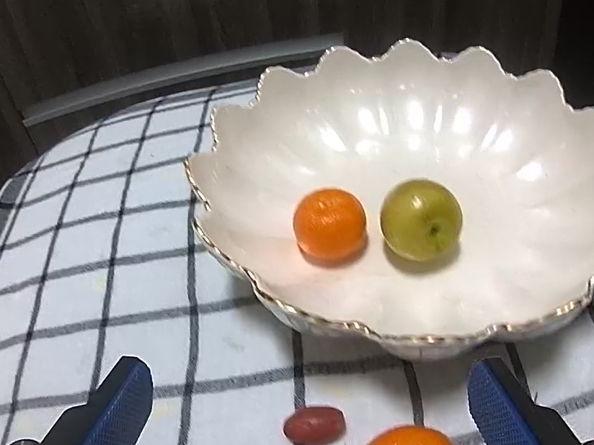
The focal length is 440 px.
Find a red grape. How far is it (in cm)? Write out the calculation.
Location: (313, 425)
Endpoints: (282, 428), (346, 425)
Span in the image = √((346 - 282)² + (428 - 425)²) = 64 px
True span ≈ 3.0 cm
Depth = focal length × true span / span in the image = 440 × 3.0 / 64 = 20.6 cm
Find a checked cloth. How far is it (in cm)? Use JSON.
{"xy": [143, 299], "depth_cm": 27.3}
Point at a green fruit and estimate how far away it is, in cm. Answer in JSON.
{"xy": [420, 221], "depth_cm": 23.8}
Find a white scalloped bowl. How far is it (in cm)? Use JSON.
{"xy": [531, 299], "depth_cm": 22.4}
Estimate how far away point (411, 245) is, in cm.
24.3
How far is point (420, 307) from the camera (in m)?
0.24
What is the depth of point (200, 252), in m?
0.30
